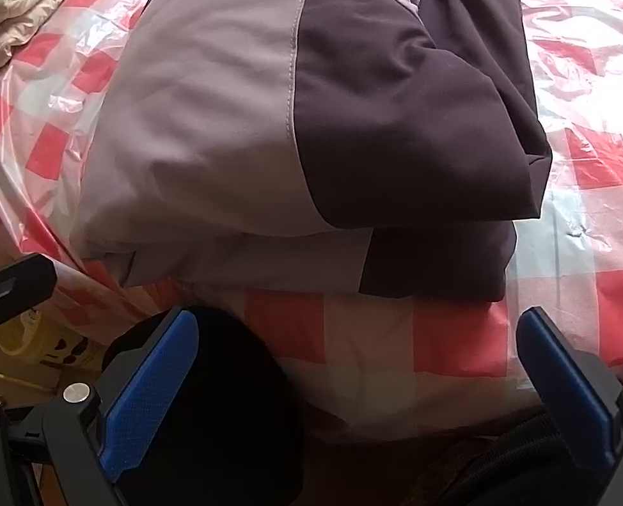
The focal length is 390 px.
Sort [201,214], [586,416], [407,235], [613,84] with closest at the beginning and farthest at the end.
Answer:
[586,416], [201,214], [407,235], [613,84]

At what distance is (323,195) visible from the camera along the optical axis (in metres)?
0.136

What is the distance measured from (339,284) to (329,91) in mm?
103

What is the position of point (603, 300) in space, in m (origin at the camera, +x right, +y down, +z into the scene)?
(0.163, 0.032, 0.178)

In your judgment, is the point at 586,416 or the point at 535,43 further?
the point at 535,43

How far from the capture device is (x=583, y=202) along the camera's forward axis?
20.2 cm

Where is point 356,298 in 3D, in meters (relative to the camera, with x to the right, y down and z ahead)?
(0.026, 0.026, 0.226)

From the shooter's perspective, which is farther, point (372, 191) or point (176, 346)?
point (372, 191)

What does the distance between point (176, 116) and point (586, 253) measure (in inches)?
9.03

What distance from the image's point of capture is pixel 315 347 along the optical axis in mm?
239

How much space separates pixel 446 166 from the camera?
118mm

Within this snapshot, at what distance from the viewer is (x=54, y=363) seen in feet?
2.299

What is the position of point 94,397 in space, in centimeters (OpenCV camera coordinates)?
(-4.6, 3.1, 7.0)

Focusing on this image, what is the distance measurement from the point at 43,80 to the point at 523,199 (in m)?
0.478

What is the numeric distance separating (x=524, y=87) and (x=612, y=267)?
12.2 cm

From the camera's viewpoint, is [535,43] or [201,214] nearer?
[201,214]

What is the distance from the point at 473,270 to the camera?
18.3cm

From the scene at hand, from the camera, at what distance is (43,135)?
33.4cm

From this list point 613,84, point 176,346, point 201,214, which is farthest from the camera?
point 613,84

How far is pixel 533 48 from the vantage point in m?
0.264

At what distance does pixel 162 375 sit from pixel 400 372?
160 millimetres

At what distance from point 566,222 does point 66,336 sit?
2.610 ft

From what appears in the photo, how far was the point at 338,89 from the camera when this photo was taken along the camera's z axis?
0.132 m
